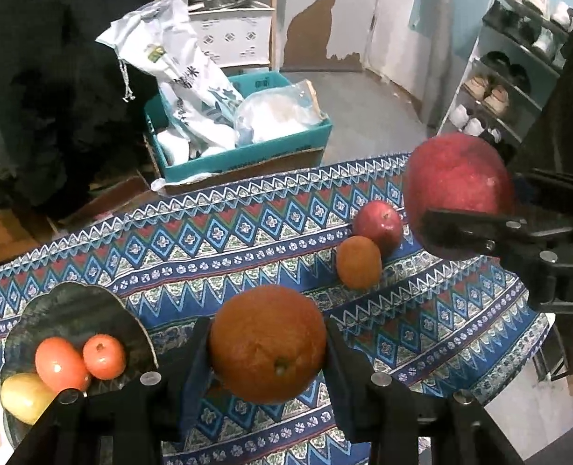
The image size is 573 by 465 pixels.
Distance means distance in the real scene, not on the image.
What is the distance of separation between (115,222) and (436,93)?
5.075 ft

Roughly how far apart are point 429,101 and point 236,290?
1506 mm

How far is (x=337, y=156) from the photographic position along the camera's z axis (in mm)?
1094

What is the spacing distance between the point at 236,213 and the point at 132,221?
0.139 metres

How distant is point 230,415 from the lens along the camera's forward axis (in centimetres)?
22.7

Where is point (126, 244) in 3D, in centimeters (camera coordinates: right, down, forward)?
(-19.5, 1.3, 31.3)

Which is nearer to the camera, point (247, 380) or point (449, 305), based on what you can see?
point (247, 380)

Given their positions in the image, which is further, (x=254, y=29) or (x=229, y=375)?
(x=254, y=29)

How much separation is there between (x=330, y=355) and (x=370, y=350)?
0.245 m

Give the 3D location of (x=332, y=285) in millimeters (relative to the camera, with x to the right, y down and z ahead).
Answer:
(58, 65, 351)

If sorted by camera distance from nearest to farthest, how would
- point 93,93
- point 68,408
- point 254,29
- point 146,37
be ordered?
1. point 68,408
2. point 146,37
3. point 93,93
4. point 254,29

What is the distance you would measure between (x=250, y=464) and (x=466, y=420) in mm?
230

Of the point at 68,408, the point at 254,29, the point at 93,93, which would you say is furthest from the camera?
the point at 254,29

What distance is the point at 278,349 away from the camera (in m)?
0.086

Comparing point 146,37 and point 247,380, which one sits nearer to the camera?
point 247,380

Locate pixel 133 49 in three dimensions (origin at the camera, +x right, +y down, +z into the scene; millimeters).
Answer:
(-239, -306, 347)

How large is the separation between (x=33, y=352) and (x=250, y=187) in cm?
36.4

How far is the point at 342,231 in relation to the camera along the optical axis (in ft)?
1.311

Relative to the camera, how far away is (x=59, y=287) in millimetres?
234

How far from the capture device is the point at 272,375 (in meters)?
0.085

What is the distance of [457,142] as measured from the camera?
12.4 centimetres

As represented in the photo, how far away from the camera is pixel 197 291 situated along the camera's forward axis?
303 mm

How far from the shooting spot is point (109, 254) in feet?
1.037
